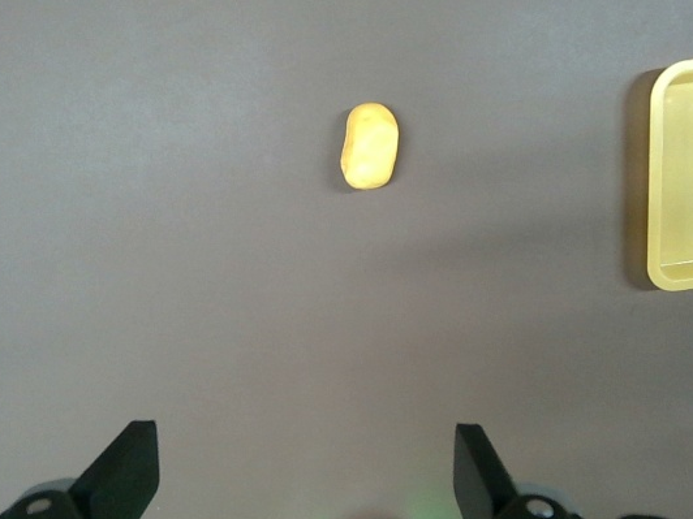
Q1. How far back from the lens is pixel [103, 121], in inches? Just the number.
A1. 22.4

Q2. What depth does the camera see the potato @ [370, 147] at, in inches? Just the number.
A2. 21.2

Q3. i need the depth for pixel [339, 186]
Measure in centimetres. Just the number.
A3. 59.2

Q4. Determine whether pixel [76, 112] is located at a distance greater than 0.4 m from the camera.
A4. yes

